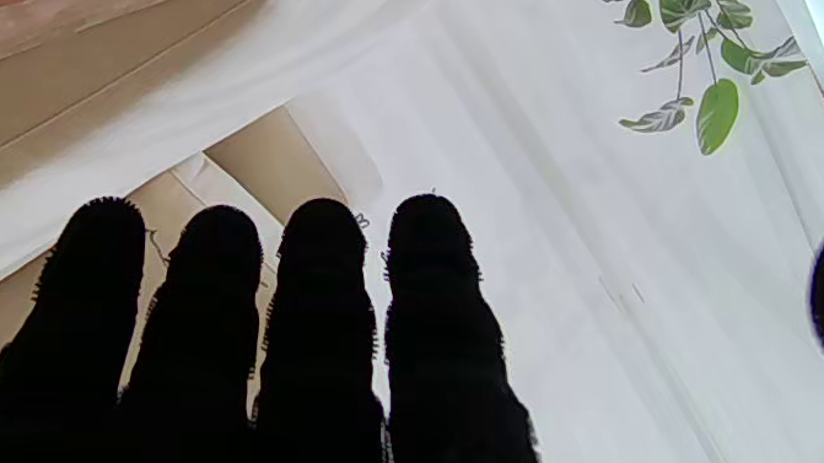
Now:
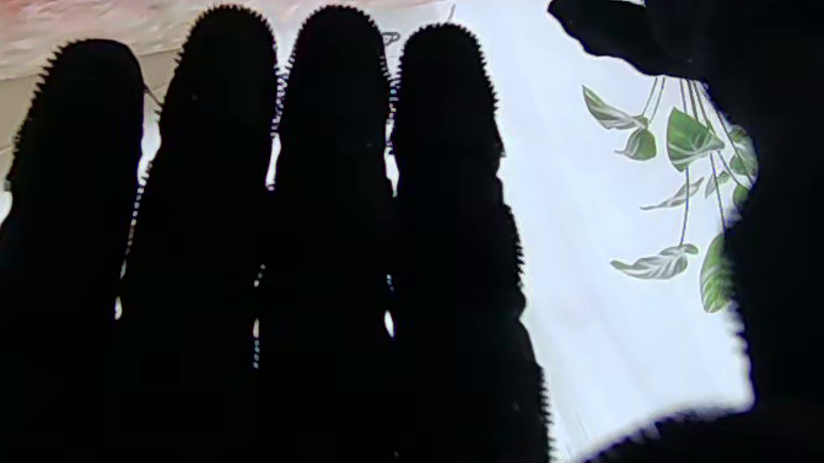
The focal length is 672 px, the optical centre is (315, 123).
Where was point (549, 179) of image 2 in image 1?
[560, 50]
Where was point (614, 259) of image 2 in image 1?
[621, 118]
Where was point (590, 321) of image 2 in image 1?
[607, 171]
